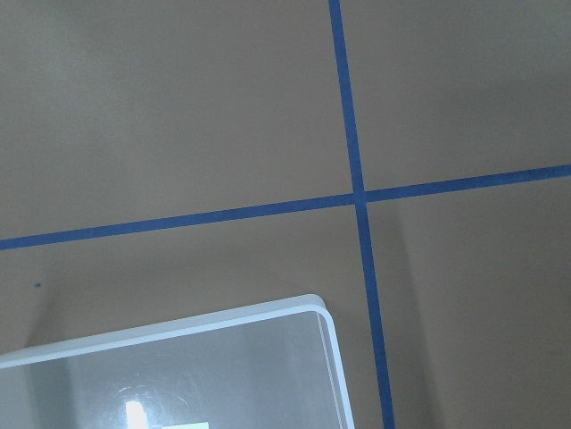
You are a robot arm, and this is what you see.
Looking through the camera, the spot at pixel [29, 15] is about 407 millimeters away.
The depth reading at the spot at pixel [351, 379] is 368 millimeters.
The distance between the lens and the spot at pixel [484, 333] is 357 millimeters.
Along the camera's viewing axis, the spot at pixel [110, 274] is 394 millimeters out.
